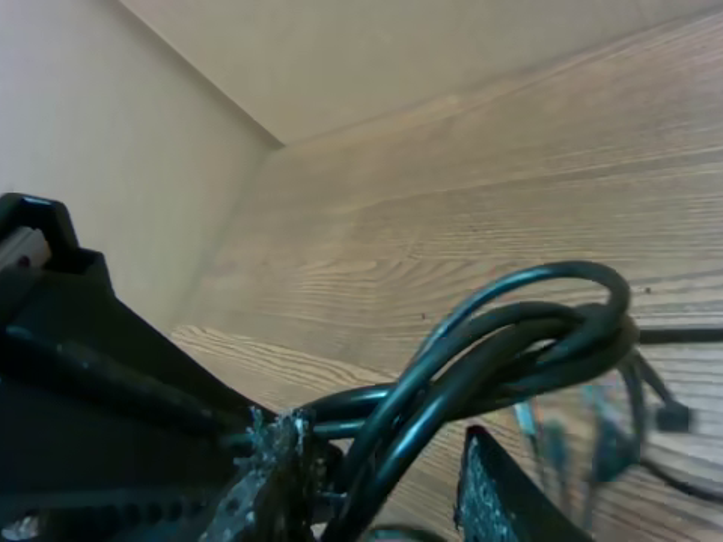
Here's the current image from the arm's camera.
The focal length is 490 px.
Measured from the camera, the point at (668, 432) is 28.1cm away.
The camera is separated from the point at (645, 204) by 36.3cm.
The point at (33, 173) lies at a distance from the point at (568, 57) of about 78.0cm.
The point at (33, 173) lies at roughly 78.3cm from the camera.
